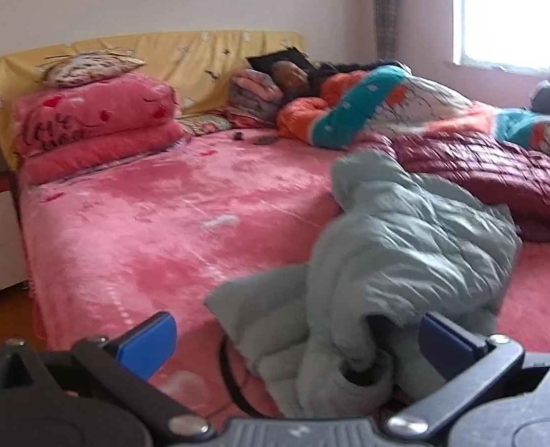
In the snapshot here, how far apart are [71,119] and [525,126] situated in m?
1.443

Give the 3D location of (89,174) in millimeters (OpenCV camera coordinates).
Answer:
(-658, -174, 1205)

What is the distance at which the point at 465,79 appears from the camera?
7.231ft

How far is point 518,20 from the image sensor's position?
6.007 ft

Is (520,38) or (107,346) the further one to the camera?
(520,38)

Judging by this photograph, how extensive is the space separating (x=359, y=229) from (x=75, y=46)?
1.684m

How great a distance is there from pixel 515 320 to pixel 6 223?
1.558 meters

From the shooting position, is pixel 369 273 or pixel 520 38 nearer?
pixel 369 273

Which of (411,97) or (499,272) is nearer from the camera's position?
(499,272)

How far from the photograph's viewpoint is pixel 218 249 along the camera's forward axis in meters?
0.639

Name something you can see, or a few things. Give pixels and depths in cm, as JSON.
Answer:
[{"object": "folded maroon quilted garment", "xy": [495, 173], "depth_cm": 57.7}, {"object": "colourful quilt", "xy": [401, 104], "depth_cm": 118.3}, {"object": "person", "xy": [294, 76], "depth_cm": 175.3}, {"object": "pink bed", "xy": [151, 228], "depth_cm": 73.5}, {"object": "pale grey-green quilted jacket", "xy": [401, 248], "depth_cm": 29.0}]

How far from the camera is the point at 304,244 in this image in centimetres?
63.5

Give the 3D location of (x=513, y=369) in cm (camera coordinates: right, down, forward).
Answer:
(5.9, 3.7, 7.5)

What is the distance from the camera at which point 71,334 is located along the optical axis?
44.5 centimetres

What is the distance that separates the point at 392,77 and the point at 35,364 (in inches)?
53.64

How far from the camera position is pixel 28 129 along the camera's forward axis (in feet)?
3.346

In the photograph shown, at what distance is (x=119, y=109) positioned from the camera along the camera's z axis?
1.186 meters

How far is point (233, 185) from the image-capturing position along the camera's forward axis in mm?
972
